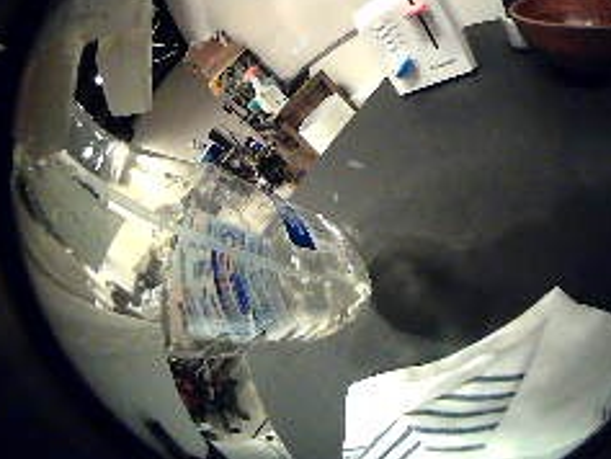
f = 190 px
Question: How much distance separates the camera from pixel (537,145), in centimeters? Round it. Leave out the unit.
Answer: 8

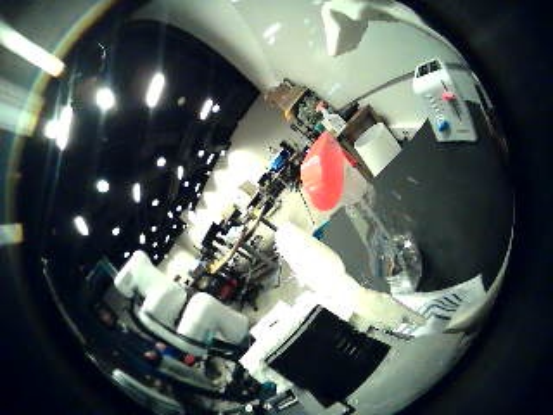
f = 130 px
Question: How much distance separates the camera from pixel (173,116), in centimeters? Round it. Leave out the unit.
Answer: 252

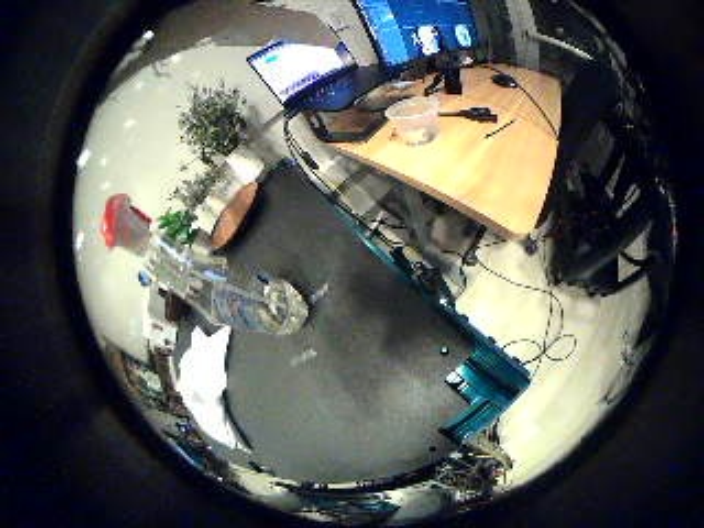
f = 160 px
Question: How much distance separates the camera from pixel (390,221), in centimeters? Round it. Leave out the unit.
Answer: 118

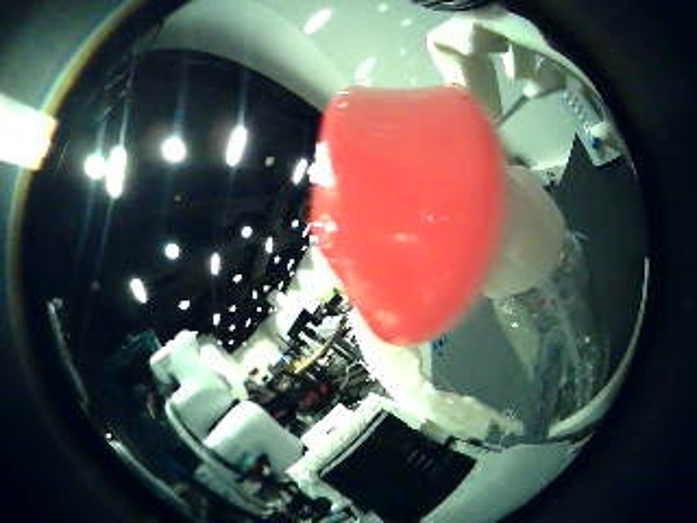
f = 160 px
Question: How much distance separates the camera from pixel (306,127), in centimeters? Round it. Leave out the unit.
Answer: 333

